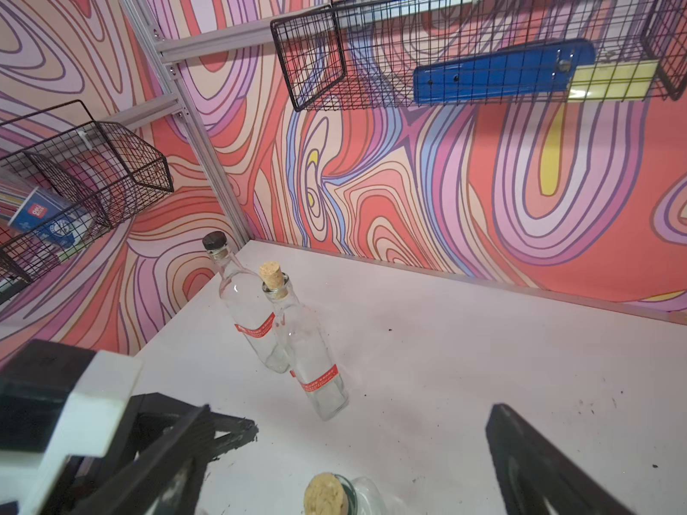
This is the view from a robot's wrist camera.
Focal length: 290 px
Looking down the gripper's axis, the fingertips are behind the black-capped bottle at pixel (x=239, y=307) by 28.9 centimeters.
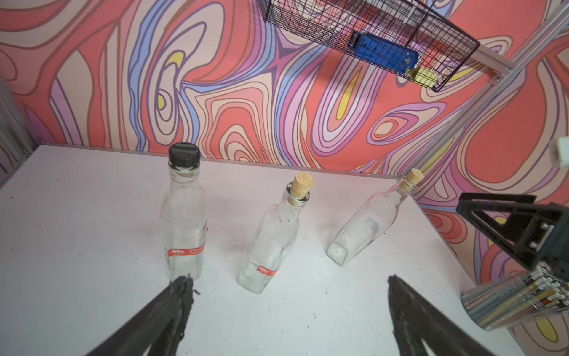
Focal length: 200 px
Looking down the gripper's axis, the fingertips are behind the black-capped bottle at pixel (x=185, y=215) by 13.0 centimeters.
